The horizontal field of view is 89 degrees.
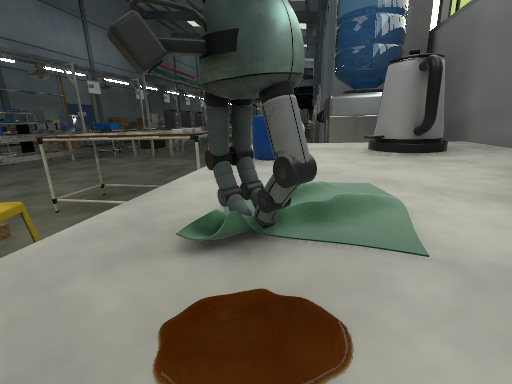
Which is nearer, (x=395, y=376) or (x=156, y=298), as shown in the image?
(x=395, y=376)

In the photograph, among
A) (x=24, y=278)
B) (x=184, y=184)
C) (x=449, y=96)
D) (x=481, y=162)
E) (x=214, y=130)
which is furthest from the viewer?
(x=449, y=96)

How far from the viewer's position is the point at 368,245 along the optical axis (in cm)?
17.5

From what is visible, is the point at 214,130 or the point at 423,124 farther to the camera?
the point at 423,124

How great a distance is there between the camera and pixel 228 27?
0.15 metres

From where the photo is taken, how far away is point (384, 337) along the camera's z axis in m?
0.10

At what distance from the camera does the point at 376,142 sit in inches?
26.21

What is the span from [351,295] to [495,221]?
17.2cm

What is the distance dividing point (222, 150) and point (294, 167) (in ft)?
0.27

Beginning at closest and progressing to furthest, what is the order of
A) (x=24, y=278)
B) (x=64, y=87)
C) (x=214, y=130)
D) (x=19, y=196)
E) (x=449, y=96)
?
(x=24, y=278) → (x=214, y=130) → (x=449, y=96) → (x=19, y=196) → (x=64, y=87)

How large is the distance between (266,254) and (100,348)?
0.323ft

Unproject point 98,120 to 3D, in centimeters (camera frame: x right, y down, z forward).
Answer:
(-1170.2, -531.2, 1929.5)

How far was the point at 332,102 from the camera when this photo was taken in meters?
1.04

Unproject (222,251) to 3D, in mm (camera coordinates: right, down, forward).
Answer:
(-23, 40, 176)

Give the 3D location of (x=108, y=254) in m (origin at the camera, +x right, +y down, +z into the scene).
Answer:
(-0.100, 0.042, 0.176)

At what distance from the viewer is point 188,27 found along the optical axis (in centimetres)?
2724.6

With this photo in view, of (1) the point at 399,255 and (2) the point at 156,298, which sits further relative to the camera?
(1) the point at 399,255

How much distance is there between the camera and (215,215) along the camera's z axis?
18.9 centimetres

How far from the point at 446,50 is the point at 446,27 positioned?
108 mm

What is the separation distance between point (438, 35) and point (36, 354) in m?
1.72

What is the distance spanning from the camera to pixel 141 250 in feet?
0.59

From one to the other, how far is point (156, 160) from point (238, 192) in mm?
6859

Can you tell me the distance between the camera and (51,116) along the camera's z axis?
51.774ft
